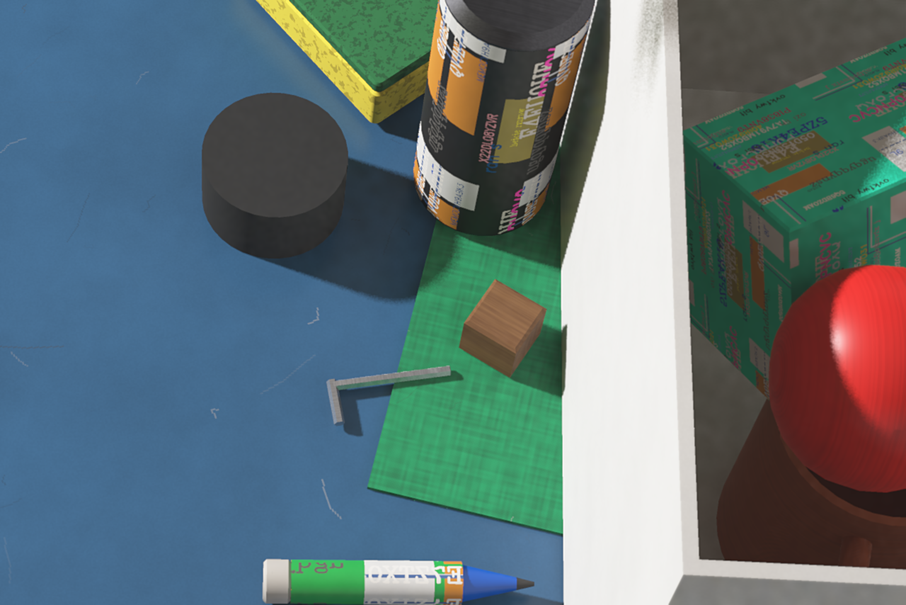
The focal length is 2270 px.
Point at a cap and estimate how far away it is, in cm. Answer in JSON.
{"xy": [274, 175], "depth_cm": 84.5}
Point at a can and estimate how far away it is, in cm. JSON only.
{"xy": [496, 108], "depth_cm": 79.3}
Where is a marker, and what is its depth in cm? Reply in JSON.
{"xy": [381, 582], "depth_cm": 79.1}
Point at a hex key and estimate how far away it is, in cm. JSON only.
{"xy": [375, 381], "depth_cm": 83.9}
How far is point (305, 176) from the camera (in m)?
0.846
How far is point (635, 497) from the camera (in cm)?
66.2
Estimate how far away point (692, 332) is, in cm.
86.1
